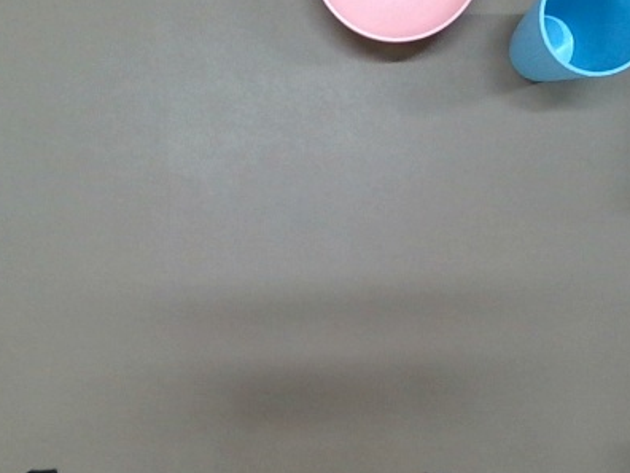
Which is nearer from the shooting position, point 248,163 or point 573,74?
point 573,74

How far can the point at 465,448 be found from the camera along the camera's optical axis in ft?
1.87

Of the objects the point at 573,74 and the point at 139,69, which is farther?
the point at 139,69

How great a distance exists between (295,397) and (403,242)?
17.2cm

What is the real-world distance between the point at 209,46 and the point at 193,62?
0.064 ft

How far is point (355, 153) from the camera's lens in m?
0.55

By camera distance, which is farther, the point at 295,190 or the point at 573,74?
the point at 295,190

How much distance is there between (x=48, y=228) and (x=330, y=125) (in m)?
0.27

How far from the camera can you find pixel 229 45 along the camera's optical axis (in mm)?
538

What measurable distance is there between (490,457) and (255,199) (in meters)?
0.32

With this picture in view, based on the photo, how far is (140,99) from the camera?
0.54m

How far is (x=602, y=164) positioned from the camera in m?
0.55

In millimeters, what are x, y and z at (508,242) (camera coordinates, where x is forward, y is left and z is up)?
(556, -172, -6)

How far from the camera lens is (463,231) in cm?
55.4

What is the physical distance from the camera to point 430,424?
0.57 m

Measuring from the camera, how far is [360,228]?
0.55 m

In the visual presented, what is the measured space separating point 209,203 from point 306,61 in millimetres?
149

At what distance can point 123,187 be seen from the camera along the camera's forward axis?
545 millimetres

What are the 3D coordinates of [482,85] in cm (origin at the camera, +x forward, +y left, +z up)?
(54.5, -14.5, 13.0)

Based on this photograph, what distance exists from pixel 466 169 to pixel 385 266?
0.11 metres

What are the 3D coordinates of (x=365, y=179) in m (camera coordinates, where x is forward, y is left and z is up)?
(0.549, -0.044, 0.050)
